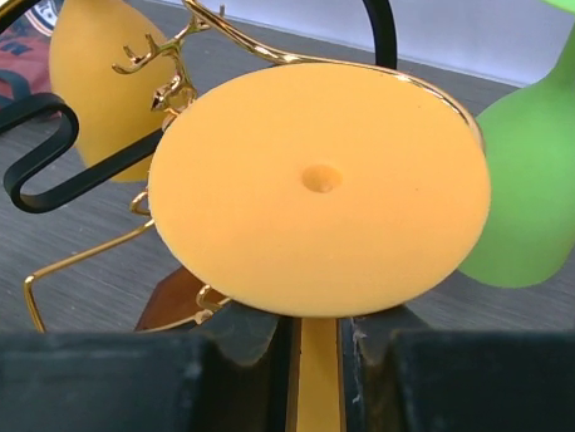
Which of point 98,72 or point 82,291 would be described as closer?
point 98,72

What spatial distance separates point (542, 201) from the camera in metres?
0.209

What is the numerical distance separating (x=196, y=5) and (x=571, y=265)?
344 mm

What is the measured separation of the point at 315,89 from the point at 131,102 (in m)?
0.186

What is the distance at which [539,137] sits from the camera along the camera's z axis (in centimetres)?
20.4

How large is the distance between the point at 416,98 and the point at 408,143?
0.018m

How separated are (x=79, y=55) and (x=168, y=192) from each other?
0.655 feet

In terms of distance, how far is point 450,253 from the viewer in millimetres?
95

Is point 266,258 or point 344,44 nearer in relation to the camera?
point 266,258

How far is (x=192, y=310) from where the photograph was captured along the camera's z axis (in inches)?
14.44

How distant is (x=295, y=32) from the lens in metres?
0.621

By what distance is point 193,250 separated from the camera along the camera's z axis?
3.77 inches

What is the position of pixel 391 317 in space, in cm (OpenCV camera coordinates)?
(1.9, 1.8, 8.8)

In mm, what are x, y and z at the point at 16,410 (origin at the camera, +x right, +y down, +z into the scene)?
(-17, 12, 33)

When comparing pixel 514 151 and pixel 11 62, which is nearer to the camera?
pixel 514 151

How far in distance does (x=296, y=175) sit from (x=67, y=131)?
118 millimetres

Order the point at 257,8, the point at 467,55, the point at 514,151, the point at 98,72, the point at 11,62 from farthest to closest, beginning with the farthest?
the point at 257,8, the point at 11,62, the point at 467,55, the point at 98,72, the point at 514,151

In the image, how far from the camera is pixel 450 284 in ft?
1.239

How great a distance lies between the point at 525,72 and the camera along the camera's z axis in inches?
20.09

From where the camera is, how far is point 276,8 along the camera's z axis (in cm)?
61.6

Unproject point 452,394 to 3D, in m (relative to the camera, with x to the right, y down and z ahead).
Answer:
(0.011, 0.012, 0.032)

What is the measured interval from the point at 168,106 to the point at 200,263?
0.132 metres

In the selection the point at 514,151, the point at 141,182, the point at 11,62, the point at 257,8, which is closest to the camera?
the point at 514,151
